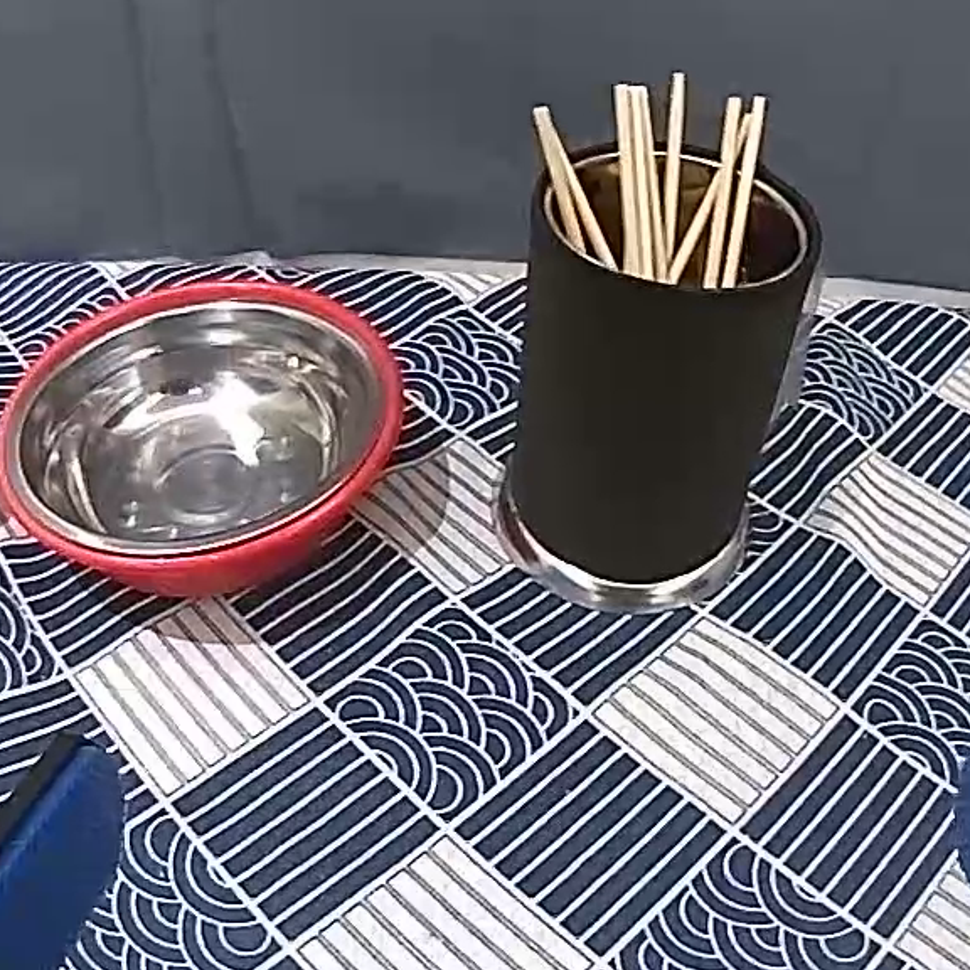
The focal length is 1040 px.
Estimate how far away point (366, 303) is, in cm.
57.9
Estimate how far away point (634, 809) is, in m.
0.375
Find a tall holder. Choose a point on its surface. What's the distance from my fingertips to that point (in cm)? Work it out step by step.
Where the fingertips would meet: at (528, 723), depth: about 13.1 cm
Tall holder: at (644, 386), depth: about 36.7 cm
Ahead = object depth - fingertip depth = 36.7 - 13.1 = 23.6 cm
Right of the fingertips: about 4.1 cm
Down from the fingertips: about -5.9 cm
Straight-line distance = sqrt(ahead^2 + right^2 + down^2) = sqrt(23.6^2 + 4.1^2 + (-5.9)^2) = 24.7 cm
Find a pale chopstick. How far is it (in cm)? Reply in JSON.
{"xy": [748, 143], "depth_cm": 39.3}
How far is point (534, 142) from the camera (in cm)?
55.1
